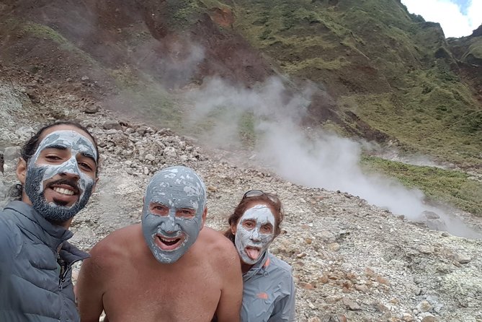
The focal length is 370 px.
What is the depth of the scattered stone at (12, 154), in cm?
618.4
